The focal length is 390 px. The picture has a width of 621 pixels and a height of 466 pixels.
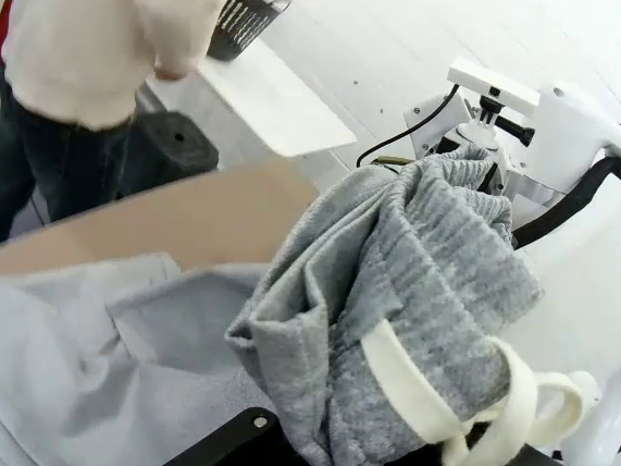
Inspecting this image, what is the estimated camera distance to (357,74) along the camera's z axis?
155.0 cm

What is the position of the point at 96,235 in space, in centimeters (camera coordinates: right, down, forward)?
(-24.5, 0.3, 40.5)

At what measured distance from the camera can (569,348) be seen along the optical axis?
1.57 metres

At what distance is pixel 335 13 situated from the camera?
1501 millimetres

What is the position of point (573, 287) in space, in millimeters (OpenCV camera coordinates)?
(1186, 248, 1488)

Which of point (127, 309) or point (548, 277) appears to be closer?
point (127, 309)

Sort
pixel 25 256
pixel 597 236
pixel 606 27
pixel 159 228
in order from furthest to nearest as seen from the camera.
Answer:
pixel 597 236, pixel 606 27, pixel 159 228, pixel 25 256

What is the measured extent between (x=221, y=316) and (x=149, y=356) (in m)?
0.10

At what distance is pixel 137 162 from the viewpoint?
3.463ft

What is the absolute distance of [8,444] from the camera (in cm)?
21.0

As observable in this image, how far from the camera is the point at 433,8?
1362 millimetres

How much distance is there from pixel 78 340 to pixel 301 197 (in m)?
0.53

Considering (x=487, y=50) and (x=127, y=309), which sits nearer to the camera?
(x=127, y=309)

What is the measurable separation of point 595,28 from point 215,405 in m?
1.78

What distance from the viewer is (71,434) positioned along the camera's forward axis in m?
0.26

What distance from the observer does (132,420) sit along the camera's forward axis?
11.98 inches

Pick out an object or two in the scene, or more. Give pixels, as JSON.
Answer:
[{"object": "bunched waistband", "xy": [407, 316]}]

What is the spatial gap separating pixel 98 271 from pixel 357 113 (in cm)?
139.6
